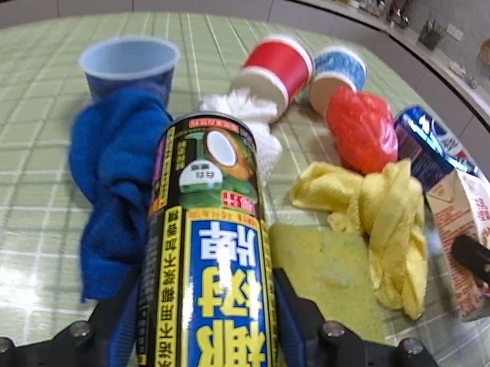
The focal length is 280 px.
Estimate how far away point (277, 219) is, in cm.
19.1
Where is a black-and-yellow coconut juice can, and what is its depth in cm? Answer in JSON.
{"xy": [208, 258], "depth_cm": 8.7}
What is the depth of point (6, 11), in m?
1.064
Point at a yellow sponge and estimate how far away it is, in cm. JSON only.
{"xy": [325, 262], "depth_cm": 14.8}
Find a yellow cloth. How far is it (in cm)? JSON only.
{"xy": [390, 220], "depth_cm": 14.3}
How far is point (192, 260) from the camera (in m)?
0.086
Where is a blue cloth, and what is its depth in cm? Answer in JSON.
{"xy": [115, 174], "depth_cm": 14.6}
